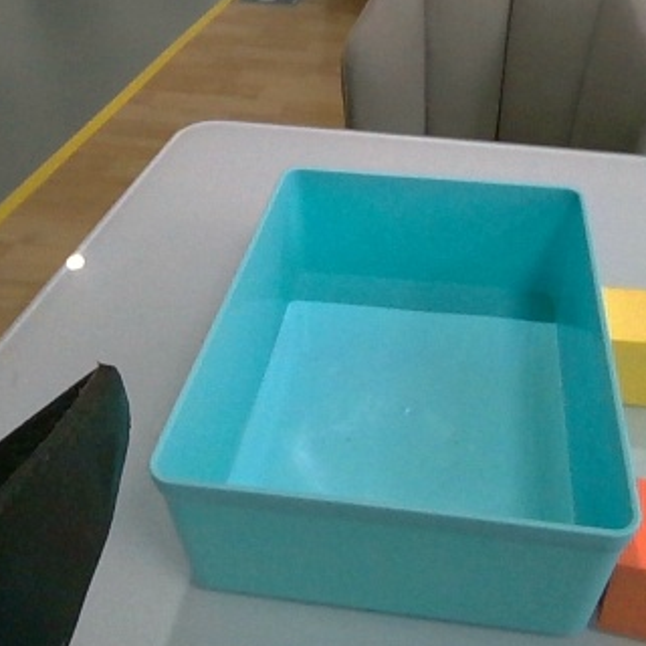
Q1. Let me know the depth of the turquoise bin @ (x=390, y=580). No need to be exact.
A1. The turquoise bin sits about 16 in away.

Q2. In this wrist-cam shot, should you move up or down to point straight at the turquoise bin?
A2. Go down.

